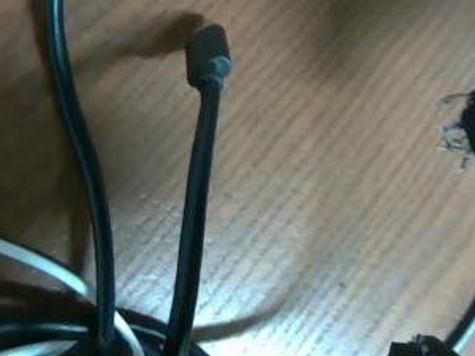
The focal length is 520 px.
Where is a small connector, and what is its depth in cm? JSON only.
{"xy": [206, 48], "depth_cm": 13.6}
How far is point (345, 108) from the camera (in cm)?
17.8
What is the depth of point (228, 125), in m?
0.157
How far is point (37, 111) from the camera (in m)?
0.131
